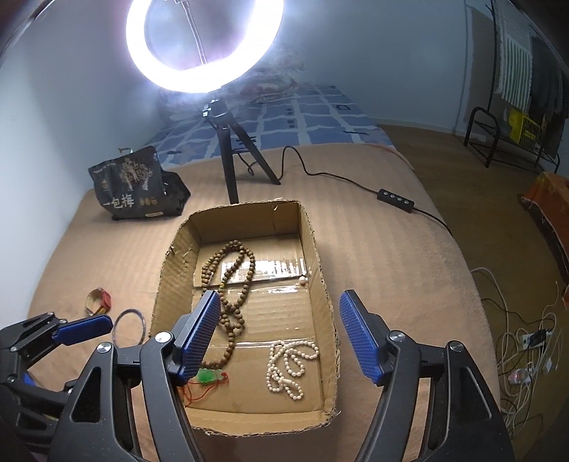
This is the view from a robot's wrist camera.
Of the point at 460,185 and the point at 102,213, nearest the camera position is the point at 102,213.
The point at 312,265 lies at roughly 24 cm from the camera.
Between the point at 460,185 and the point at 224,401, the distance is 135 cm.
